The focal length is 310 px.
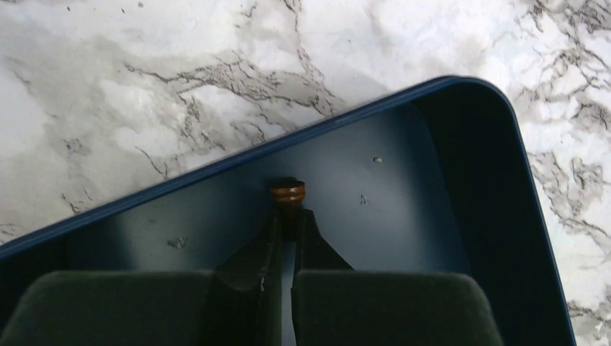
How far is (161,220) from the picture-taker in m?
0.143

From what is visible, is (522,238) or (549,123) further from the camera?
(549,123)

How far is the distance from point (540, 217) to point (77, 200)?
0.620 feet

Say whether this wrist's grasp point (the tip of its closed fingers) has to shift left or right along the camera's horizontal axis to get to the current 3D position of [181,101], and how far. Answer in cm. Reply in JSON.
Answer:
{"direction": "left", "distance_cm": 5.1}

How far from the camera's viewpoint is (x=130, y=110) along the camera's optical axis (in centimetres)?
13.8

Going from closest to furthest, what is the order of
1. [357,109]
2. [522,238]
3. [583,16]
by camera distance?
[357,109] → [522,238] → [583,16]

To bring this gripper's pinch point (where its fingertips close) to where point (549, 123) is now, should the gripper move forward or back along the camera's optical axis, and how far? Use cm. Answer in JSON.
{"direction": "forward", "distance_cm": 3.1}

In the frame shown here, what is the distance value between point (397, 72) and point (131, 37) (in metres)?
0.126

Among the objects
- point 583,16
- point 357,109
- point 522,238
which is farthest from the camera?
point 583,16

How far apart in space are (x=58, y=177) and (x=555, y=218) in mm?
266

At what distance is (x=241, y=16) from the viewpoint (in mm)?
143

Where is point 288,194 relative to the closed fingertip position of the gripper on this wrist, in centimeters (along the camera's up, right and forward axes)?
(1.1, -0.1, -1.4)

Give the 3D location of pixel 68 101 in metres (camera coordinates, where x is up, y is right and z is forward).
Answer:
(0.032, -0.104, 0.133)

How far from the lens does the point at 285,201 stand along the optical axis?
5.33 inches

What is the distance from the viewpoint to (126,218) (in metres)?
0.140

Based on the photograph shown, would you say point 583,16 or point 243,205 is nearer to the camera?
point 243,205

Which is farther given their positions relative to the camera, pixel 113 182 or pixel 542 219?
pixel 113 182

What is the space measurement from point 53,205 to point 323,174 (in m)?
0.122

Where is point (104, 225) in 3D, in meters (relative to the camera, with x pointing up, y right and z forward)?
(-0.022, -0.091, 0.138)

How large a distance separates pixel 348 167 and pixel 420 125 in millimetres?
43

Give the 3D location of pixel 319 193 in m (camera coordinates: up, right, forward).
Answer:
(-0.008, 0.006, 0.156)

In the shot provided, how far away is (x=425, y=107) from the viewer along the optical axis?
149mm

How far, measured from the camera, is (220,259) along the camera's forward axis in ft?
0.492

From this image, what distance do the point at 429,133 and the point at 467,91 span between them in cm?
5.1

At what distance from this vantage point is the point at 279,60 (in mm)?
148

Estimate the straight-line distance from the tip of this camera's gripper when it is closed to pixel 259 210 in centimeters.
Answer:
1.7

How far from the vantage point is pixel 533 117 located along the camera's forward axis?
0.582ft
